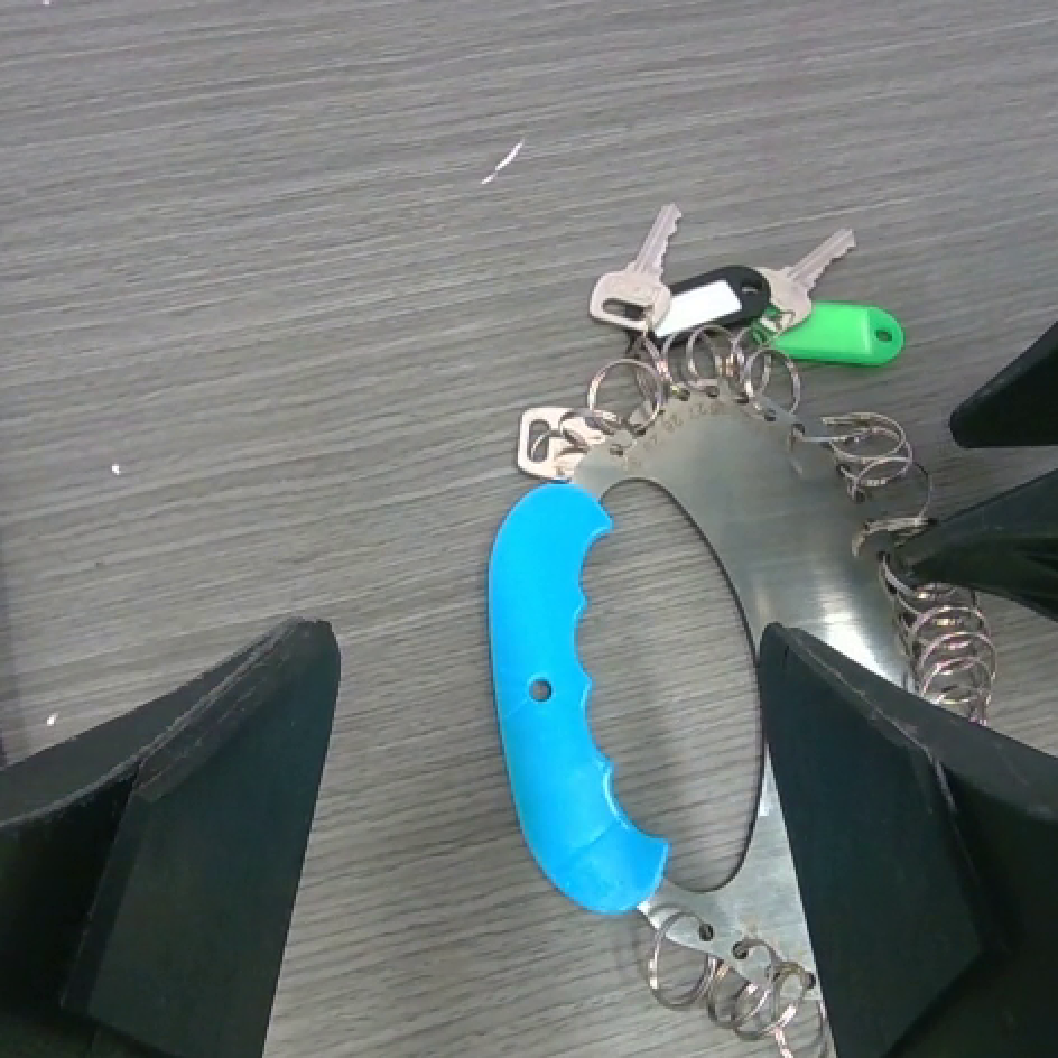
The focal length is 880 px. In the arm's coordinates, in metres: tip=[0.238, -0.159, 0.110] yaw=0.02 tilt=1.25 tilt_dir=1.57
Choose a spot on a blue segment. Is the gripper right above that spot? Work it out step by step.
Blue segment: pixel (606, 864)
Where the gripper would land: (531, 734)
Error right in the image ≈ 0.019 m
Error up in the image ≈ -0.032 m
Image right, in the arm's axes = (cos(yaw), sin(yaw)) = (cos(0.02), sin(0.02)) = (1.000, 0.020)
Image up, in the arm's axes = (-sin(yaw), cos(yaw)) = (-0.020, 1.000)
Move = error right × image right + error up × image up = 0.019 × (1.000, 0.020) + (-0.032) × (-0.020, 1.000) = (0.020, -0.032) m
New position = tip + move = (0.238, -0.159) + (0.020, -0.032) = (0.258, -0.191) m
Distance to move = √(0.020² + (-0.032)²) = 0.038 m
Lined up (within 0.02 m)? 0.038 ≥ 0.02, so no
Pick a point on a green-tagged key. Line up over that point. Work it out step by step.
Green-tagged key: pixel (846, 335)
Where the gripper would land: (531, 734)
Error right in the image ≈ 0.098 m
Error up in the image ≈ 0.123 m
Image right, in the arm's axes = (cos(yaw), sin(yaw)) = (cos(0.02), sin(0.02)) = (1.000, 0.020)
Image up, in the arm's axes = (-sin(yaw), cos(yaw)) = (-0.020, 1.000)
Move = error right × image right + error up × image up = 0.098 × (1.000, 0.020) + 0.123 × (-0.020, 1.000) = (0.096, 0.125) m
New position = tip + move = (0.238, -0.159) + (0.096, 0.125) = (0.334, -0.034) m
Distance to move = √(0.096² + 0.125²) = 0.158 m
Lined up already (within 0.02 m)? 0.158 ≥ 0.02, so no
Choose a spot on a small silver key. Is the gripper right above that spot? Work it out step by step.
Small silver key: pixel (633, 290)
Where the gripper would land: (531, 734)
Error right in the image ≈ 0.031 m
Error up in the image ≈ 0.138 m
Image right, in the arm's axes = (cos(yaw), sin(yaw)) = (cos(0.02), sin(0.02)) = (1.000, 0.020)
Image up, in the arm's axes = (-sin(yaw), cos(yaw)) = (-0.020, 1.000)
Move = error right × image right + error up × image up = 0.031 × (1.000, 0.020) + 0.138 × (-0.020, 1.000) = (0.028, 0.139) m
New position = tip + move = (0.238, -0.159) + (0.028, 0.139) = (0.266, -0.020) m
Distance to move = √(0.028² + 0.139²) = 0.142 m
Lined up (within 0.02 m)? 0.142 ≥ 0.02, so no
